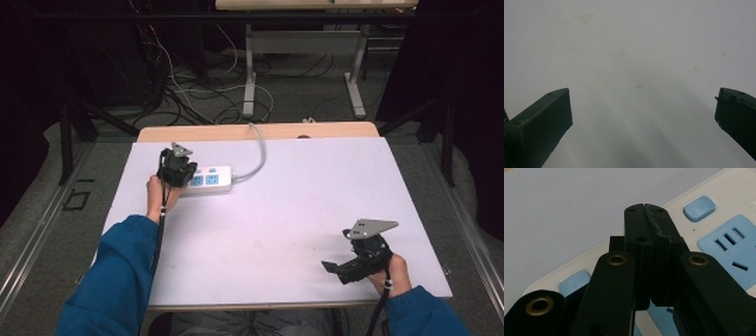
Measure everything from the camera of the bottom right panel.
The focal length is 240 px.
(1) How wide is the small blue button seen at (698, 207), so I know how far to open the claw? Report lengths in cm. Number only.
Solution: 1.2
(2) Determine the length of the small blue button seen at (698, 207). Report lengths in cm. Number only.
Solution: 1.8
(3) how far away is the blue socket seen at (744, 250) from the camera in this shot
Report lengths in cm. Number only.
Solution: 12.5
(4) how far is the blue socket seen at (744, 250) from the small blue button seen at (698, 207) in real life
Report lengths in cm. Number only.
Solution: 3.5
